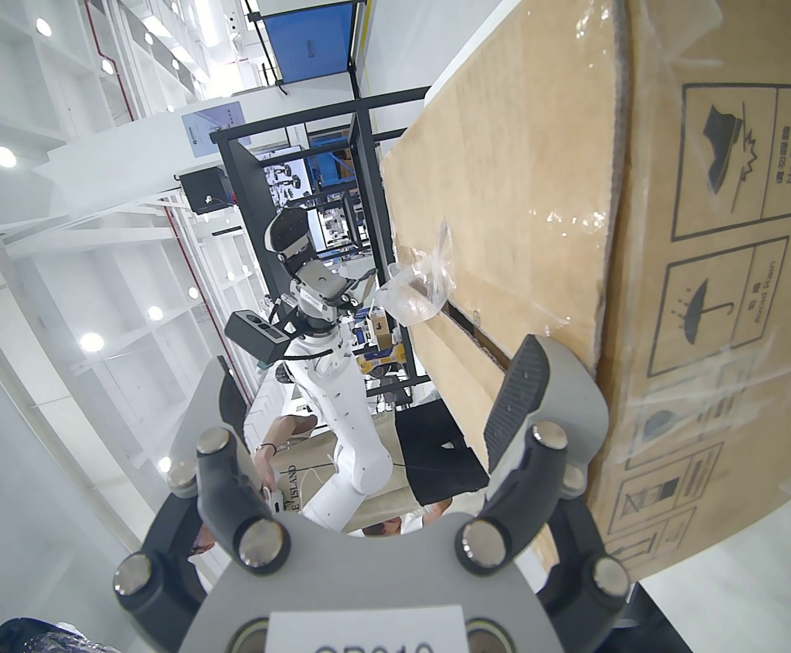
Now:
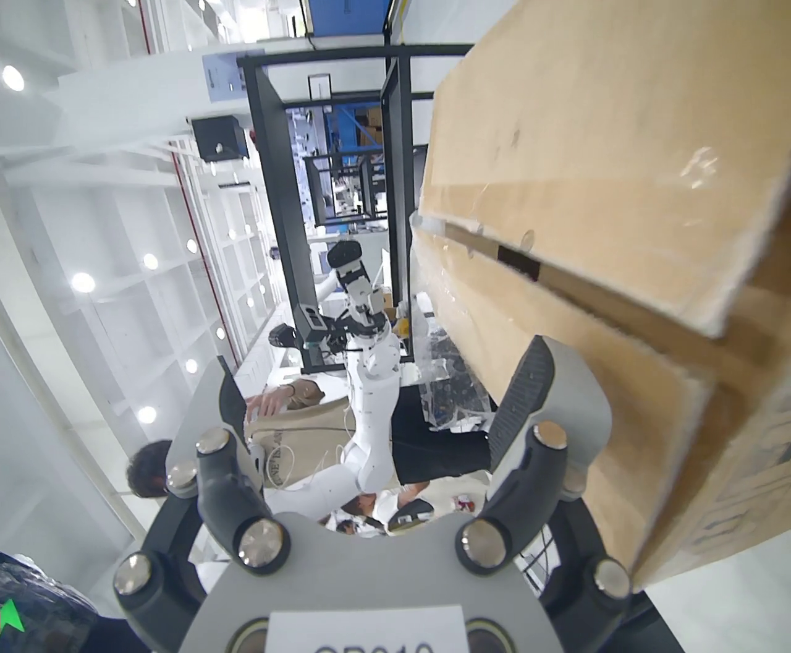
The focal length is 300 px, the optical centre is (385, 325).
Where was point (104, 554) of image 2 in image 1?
hidden
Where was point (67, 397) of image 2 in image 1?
[86, 458]
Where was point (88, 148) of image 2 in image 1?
[84, 213]
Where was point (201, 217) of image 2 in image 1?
[199, 264]
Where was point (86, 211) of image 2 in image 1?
[88, 274]
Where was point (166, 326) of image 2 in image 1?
[176, 375]
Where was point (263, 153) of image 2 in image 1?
[244, 209]
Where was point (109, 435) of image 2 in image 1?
[131, 490]
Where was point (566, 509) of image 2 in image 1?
on the gripper
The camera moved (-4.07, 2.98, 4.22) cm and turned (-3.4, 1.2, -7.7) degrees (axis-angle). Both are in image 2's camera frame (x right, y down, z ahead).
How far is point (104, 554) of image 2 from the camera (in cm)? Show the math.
Match in image 1: hidden, so can't triangulate
Estimated depth ≈ 325.7 cm
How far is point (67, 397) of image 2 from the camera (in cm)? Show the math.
Match in image 1: (86, 458)
Lens distortion: too large to triangulate
Estimated depth ≈ 314.7 cm
